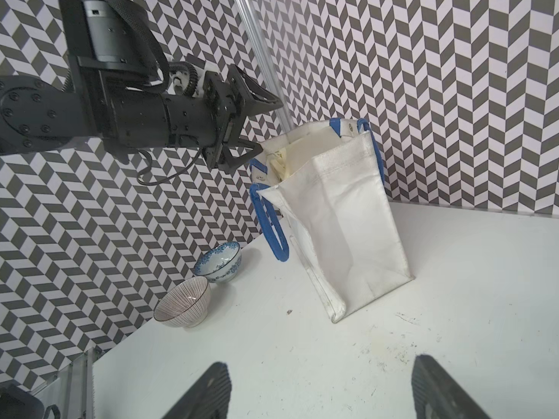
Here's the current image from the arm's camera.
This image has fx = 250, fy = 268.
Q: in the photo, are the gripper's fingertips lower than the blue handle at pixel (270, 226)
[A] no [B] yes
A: [B] yes
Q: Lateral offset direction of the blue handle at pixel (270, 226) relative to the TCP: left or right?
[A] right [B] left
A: [B] left
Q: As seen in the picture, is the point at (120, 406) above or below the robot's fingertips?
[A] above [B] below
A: [B] below
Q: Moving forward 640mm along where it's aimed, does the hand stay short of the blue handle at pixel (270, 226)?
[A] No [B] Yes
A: [A] No
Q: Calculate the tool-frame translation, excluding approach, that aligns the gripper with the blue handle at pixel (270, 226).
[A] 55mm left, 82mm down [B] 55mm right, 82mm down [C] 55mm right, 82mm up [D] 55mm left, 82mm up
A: [A] 55mm left, 82mm down
